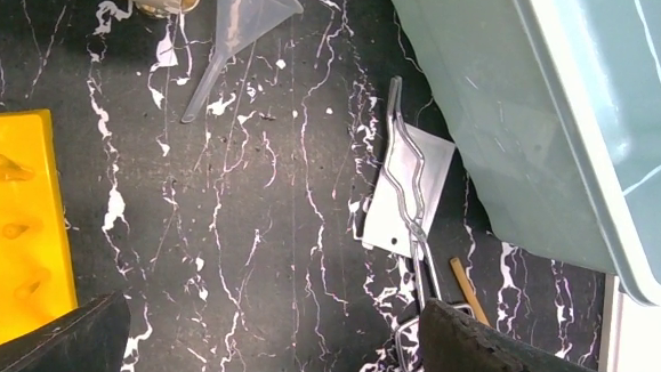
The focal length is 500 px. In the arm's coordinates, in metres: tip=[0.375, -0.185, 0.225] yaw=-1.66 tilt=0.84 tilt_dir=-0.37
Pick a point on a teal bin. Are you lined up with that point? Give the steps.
Teal bin: pixel (597, 69)
Spot straight below the gripper: (186, 251)
Error right in the picture ≈ 0.352 m
Error up in the picture ≈ 0.151 m
Picture right, in the arm's axes = (cos(yaw), sin(yaw)) = (cos(-1.66), sin(-1.66)) = (-0.089, -0.996)
Picture up, in the arm's axes = (-sin(yaw), cos(yaw)) = (0.996, -0.089)
Move = error right * picture right + error up * picture up = 0.352 * (-0.089, -0.996) + 0.151 * (0.996, -0.089) = (0.119, -0.364) m
Target = tip + move = (0.375, -0.185) + (0.119, -0.364) = (0.494, -0.549) m
Distance to move = sqrt(0.119^2 + (-0.364)^2) = 0.383 m
Lined up (within 0.02 m)? 0.383 >= 0.02, so no
